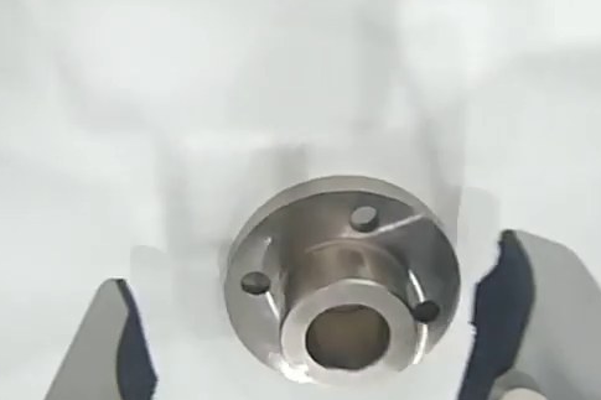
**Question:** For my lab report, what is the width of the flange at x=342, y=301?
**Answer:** Around 5.4 cm, I'd say.

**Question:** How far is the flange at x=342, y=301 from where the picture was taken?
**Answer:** Approximately 12.5 cm.

